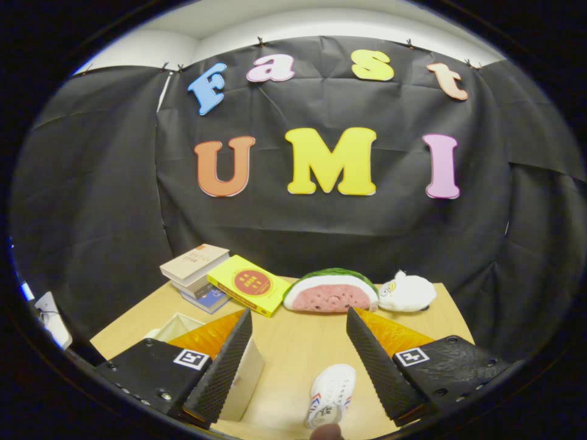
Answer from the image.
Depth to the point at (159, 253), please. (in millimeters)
942 mm.
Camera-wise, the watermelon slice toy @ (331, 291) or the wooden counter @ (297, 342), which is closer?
The wooden counter.
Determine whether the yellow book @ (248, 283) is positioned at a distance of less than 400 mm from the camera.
Nope.
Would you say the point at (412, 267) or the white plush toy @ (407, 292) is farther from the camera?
The point at (412, 267).
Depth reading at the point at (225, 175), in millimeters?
873 mm.
